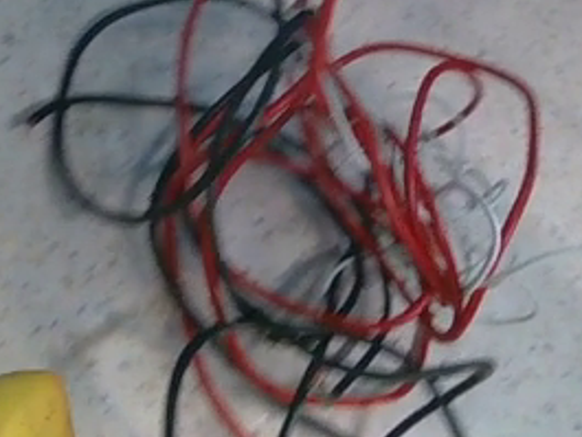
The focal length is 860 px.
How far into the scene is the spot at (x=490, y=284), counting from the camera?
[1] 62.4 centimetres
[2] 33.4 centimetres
2
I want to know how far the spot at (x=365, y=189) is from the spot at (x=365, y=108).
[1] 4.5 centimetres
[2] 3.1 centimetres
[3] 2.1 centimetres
1
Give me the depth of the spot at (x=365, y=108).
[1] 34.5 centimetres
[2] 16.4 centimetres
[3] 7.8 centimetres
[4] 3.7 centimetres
1
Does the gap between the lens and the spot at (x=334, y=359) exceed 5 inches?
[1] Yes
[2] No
1
